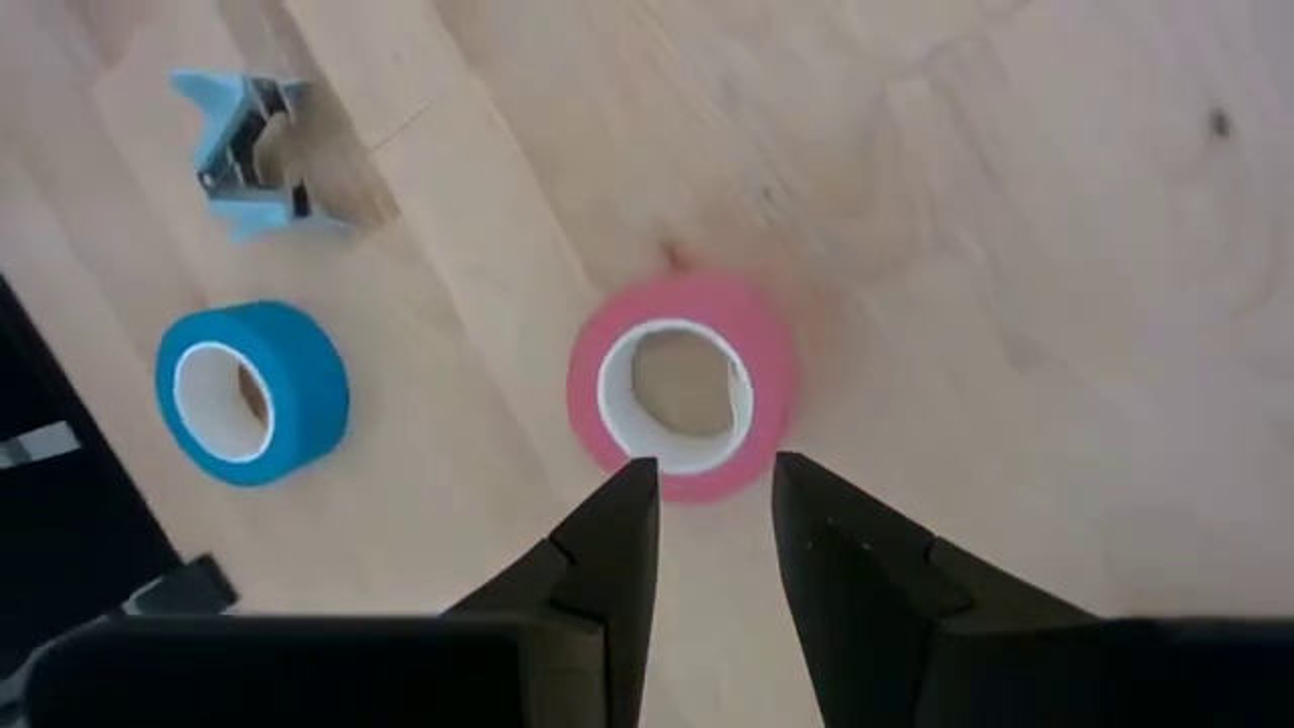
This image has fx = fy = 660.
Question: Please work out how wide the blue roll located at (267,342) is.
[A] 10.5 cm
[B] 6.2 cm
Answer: [B] 6.2 cm

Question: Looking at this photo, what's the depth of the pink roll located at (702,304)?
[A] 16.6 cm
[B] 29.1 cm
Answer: [A] 16.6 cm

